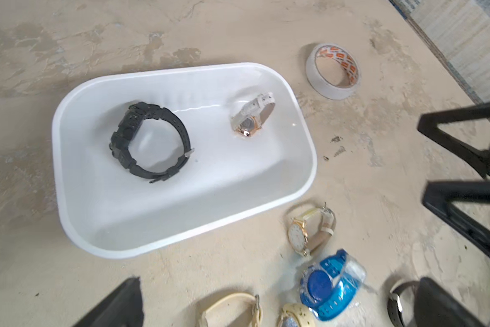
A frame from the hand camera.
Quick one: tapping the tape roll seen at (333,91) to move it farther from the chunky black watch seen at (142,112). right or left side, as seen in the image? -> Left.
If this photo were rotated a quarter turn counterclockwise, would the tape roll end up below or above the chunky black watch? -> Above.
